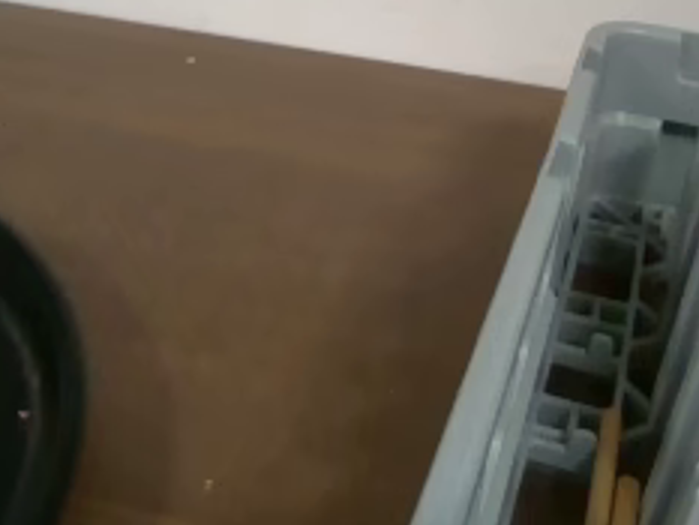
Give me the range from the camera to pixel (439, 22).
Roughly 61.8 cm.
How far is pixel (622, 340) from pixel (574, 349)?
Roughly 2.2 cm in a straight line.
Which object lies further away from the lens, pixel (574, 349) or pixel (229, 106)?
pixel (229, 106)
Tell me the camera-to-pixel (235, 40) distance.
Pixel (235, 40) sits about 65.8 cm away.
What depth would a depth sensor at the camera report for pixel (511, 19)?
60.5 cm or so.
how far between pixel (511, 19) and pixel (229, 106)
That's roughly 18.7 cm.
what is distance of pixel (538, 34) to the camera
Looks like 60.7 cm.
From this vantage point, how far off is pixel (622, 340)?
About 38.0 cm from the camera.
